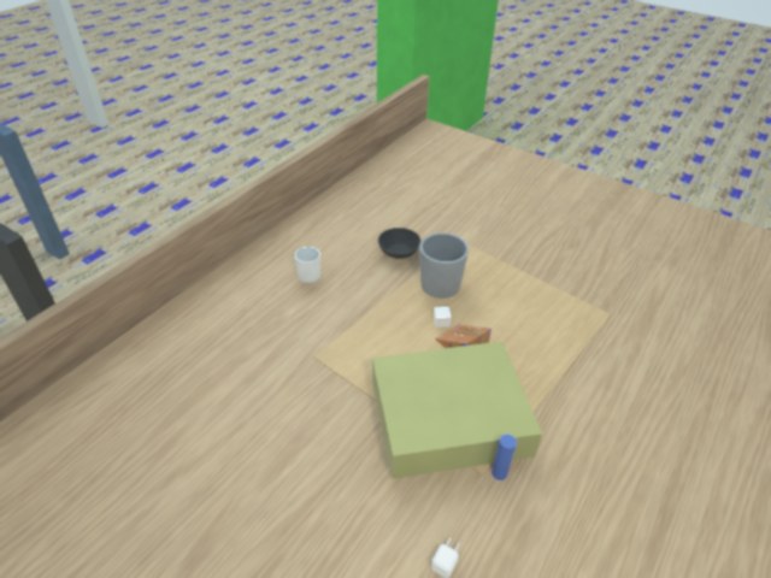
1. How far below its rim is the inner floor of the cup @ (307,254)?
4.8 centimetres
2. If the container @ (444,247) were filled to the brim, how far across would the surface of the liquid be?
8.1 centimetres
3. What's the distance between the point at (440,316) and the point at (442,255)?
15.1 centimetres
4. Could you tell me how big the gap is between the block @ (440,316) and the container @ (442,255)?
4.7 centimetres
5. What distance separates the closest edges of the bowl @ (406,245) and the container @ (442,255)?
4.5 centimetres
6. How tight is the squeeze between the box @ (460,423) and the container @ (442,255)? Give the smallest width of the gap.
17.1 centimetres
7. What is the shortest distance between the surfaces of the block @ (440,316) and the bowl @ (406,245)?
15.8 centimetres
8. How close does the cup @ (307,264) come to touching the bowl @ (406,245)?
12.7 centimetres
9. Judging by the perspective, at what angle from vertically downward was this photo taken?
48 degrees
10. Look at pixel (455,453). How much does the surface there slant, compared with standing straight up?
0 degrees
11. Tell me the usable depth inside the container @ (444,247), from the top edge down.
9.0 centimetres
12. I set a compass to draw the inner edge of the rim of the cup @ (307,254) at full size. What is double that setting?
4.5 centimetres
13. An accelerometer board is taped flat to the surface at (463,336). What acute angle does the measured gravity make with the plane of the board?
55 degrees
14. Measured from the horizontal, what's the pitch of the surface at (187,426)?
0 degrees
